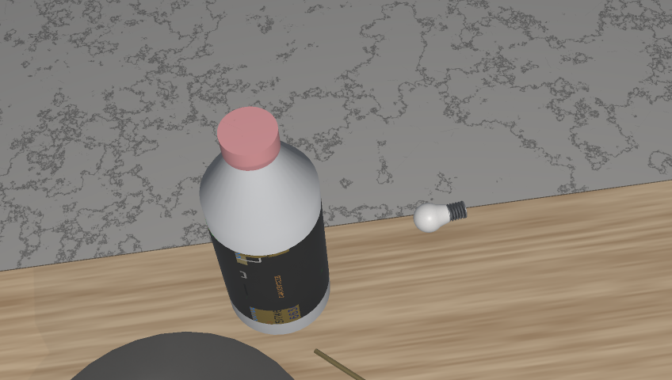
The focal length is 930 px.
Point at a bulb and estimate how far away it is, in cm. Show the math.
Pixel: (437, 215)
Opposite edges: (413, 218), (466, 215)
Apparent size = sqrt((466 - 413)^2 + (218 - 215)^2) = 53 px
True size: about 3.6 cm
Depth = focal length * true size / apparent size = 930 * 3.6 / 53 = 63.2 cm
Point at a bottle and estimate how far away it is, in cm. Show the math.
Pixel: (266, 224)
Opposite edges: (211, 236), (321, 203)
Apparent size = sqrt((321 - 211)^2 + (236 - 203)^2) = 115 px
True size: about 6.1 cm
Depth = focal length * true size / apparent size = 930 * 6.1 / 115 = 49.3 cm
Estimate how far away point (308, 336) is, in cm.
57.1
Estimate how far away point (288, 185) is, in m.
0.472
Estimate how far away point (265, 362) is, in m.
0.547
